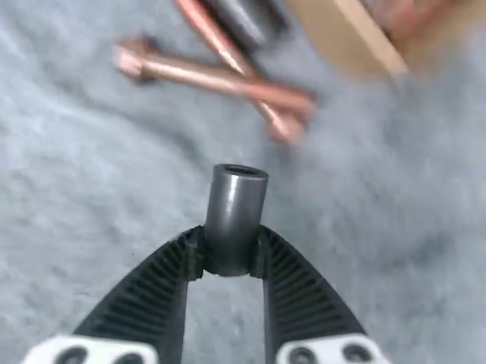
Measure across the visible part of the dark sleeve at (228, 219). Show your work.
True size ≈ 1.9 cm
Edges: (206, 216), (259, 224)
Apparent size = √((259 − 206)² + (224 − 216)²) = 54 px
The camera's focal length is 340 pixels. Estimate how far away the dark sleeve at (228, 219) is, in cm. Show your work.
Depth = focal length × true size ÷ apparent size = 340 × 1.9 ÷ 54 = 12.0 cm
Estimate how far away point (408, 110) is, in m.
0.157
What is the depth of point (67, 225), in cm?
14.8
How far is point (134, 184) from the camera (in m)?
0.148
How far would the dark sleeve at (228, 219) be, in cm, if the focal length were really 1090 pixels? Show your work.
Depth = focal length × true size ÷ apparent size = 1090 × 1.9 ÷ 54 = 38.4 cm
